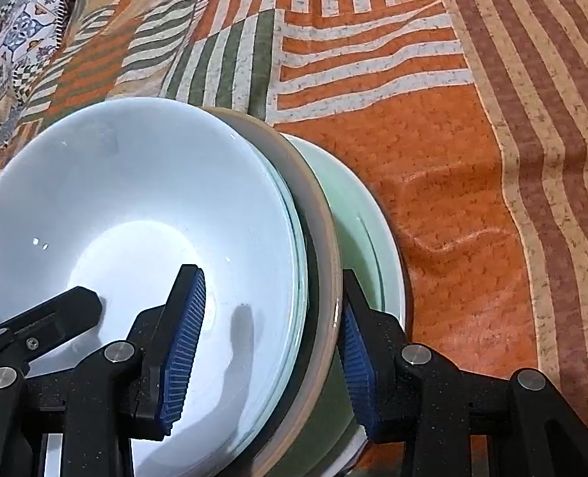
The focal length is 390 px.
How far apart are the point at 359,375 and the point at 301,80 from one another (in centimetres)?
19.4

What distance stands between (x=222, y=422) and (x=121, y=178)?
0.347ft

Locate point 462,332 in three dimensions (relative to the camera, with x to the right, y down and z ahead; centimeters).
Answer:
(6.7, 3.9, 14.4)

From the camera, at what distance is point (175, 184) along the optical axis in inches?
5.87

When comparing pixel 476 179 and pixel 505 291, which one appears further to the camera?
pixel 476 179

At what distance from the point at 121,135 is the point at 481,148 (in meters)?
0.157

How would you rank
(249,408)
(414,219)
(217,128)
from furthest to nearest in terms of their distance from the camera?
(414,219), (217,128), (249,408)

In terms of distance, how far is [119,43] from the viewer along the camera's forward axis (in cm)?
35.7

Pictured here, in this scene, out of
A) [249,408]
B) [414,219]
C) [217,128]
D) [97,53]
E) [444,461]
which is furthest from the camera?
[97,53]

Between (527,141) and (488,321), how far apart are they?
0.273 feet

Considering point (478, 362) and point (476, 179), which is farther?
point (476, 179)

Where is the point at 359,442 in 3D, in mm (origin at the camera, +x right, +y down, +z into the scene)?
(25, 76, 132)

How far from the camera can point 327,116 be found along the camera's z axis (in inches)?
8.39

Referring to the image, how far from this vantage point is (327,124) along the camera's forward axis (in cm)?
21.1

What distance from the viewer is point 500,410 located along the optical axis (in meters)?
0.070

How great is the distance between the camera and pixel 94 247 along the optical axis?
166 mm

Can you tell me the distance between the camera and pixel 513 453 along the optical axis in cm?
5.9

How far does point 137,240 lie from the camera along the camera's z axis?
162 millimetres

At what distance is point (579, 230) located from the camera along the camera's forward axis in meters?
0.140

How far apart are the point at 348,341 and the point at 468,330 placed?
2.79 inches

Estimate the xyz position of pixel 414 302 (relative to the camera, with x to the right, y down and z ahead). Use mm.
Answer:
(50, 27, 159)

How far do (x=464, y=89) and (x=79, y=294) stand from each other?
0.687 ft
